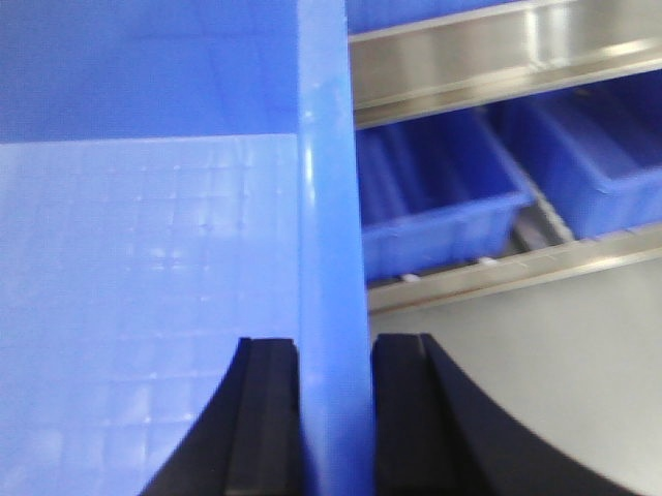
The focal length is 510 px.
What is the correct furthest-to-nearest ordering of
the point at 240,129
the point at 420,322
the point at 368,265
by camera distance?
the point at 420,322 > the point at 368,265 > the point at 240,129

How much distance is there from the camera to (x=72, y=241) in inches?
11.99

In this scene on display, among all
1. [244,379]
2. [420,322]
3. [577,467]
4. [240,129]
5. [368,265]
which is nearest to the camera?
[577,467]

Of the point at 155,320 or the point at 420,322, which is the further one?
the point at 420,322

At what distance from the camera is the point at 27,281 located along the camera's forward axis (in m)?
0.299

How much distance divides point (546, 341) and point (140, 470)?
0.906 meters

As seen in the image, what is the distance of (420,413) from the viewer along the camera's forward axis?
3.50 inches

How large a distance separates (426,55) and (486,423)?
1.464ft

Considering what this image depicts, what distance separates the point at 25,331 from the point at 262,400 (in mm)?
250

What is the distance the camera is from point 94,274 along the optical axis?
0.958 ft

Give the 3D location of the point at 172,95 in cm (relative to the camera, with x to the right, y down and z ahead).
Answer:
(-9.2, -7.8, 29.7)

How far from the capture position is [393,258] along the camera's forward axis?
94.2 cm

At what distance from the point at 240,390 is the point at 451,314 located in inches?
43.57

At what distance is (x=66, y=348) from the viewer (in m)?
0.275

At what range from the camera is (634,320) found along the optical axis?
3.382ft

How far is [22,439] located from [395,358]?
0.244 m

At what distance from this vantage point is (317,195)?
0.123 metres

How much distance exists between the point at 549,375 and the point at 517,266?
222mm

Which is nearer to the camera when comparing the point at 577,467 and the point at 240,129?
the point at 577,467

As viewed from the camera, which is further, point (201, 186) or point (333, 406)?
point (201, 186)

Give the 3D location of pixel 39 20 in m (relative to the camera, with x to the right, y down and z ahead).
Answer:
(-0.152, -0.110, 0.268)

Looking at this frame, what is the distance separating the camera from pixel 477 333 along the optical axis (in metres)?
1.063

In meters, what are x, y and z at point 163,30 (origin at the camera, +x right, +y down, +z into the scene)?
(-0.087, -0.104, 0.268)
